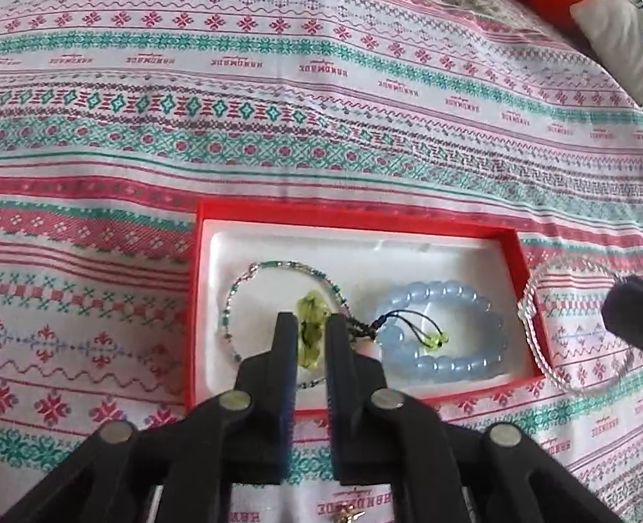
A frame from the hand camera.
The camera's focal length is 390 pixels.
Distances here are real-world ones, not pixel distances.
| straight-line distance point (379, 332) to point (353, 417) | 9.8 centimeters |
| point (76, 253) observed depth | 17.4 centimeters |
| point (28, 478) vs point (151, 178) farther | Point (151, 178) |
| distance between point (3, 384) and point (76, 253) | 8.1 centimeters |
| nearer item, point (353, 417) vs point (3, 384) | Point (353, 417) |
